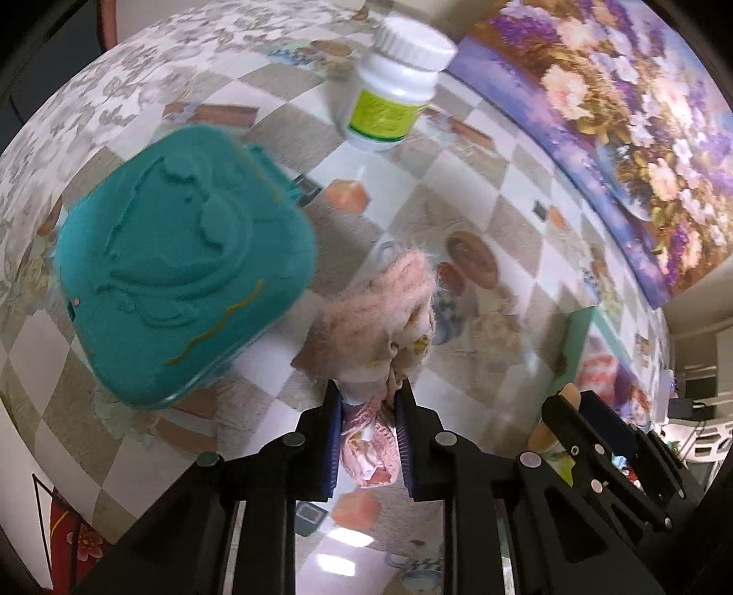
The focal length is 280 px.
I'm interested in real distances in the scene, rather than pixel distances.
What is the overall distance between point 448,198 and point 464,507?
0.688 ft

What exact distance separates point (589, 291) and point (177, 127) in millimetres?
437

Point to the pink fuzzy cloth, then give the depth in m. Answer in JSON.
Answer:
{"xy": [390, 316], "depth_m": 0.078}

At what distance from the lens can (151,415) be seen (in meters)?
0.114

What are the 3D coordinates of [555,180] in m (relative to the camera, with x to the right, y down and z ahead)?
(0.249, -0.175, 0.274)

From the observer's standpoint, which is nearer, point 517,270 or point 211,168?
point 211,168

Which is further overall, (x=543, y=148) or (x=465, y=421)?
(x=543, y=148)

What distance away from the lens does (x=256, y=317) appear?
7.0 cm

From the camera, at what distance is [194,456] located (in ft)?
0.387

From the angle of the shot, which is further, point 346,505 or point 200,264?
point 346,505

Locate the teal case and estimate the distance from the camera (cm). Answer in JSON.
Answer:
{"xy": [183, 284], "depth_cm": 5.9}

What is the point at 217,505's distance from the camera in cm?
5.0

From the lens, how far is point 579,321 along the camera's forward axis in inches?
8.08

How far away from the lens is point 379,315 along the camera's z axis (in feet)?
0.254

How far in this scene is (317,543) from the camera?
126 mm

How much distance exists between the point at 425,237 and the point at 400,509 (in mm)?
183

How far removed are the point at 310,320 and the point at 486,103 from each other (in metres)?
0.361

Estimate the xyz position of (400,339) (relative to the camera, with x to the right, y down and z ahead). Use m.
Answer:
(0.011, 0.008, 0.088)

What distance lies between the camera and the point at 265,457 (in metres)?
0.067
